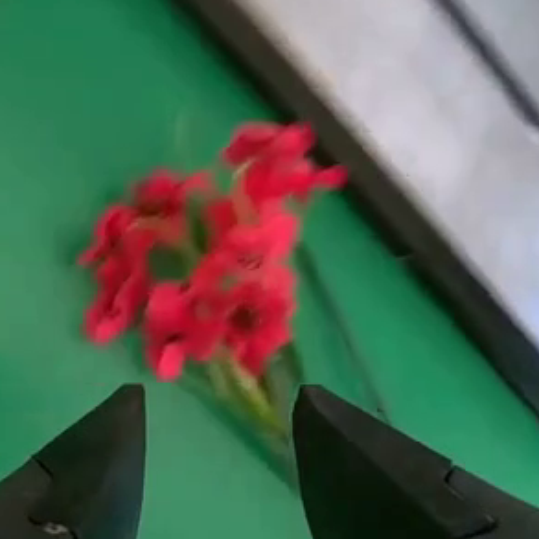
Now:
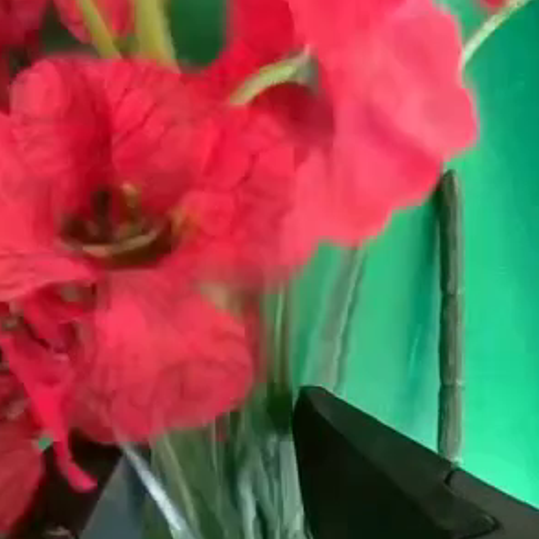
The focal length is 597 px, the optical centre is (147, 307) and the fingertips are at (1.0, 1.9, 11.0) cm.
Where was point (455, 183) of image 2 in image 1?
[313, 259]
